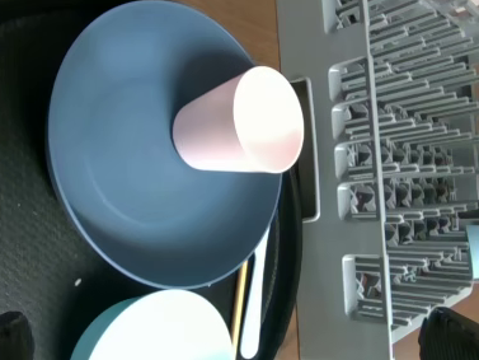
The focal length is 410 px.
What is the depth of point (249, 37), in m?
0.424
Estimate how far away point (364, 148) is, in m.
0.402
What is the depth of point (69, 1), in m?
0.281
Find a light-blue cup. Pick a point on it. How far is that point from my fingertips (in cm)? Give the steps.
Where the fingertips would meet: pixel (224, 330), depth ≈ 9.5 cm
Light-blue cup: pixel (153, 354), depth ≈ 30.6 cm
Ahead = object depth − fingertip depth = 30.6 − 9.5 = 21.1 cm
Right of the fingertips ≈ -5.5 cm
Down from the fingertips ≈ 9.2 cm
Distance = √(ahead² + right² + down²) = √(21.1² + (-5.5)² + 9.2²) = 23.7 cm
